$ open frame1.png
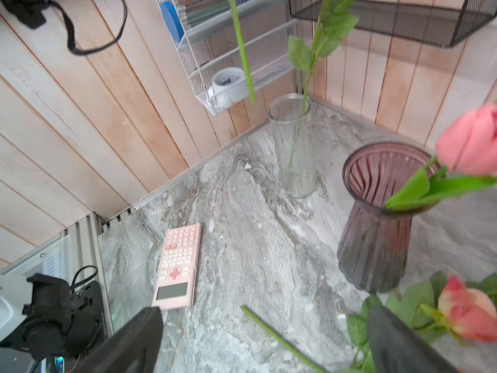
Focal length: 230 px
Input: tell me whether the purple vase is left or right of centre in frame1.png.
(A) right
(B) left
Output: A
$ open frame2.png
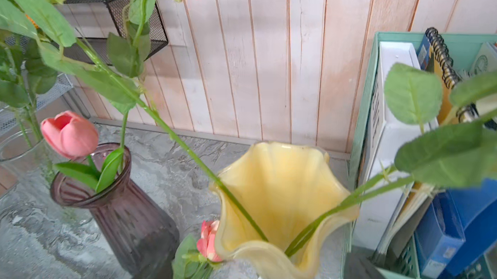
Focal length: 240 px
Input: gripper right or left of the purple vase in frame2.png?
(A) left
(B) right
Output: B
